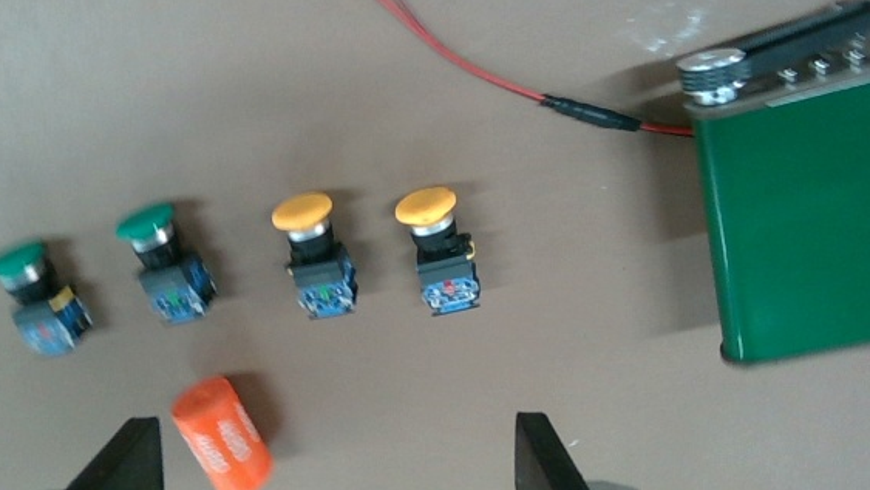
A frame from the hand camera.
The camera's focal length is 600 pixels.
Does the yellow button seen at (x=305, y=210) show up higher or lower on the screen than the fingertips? Higher
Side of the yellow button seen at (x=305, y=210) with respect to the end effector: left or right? Left
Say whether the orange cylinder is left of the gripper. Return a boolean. True
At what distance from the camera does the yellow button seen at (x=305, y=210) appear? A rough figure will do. 37 cm
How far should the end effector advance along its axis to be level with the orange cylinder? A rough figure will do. 25 cm
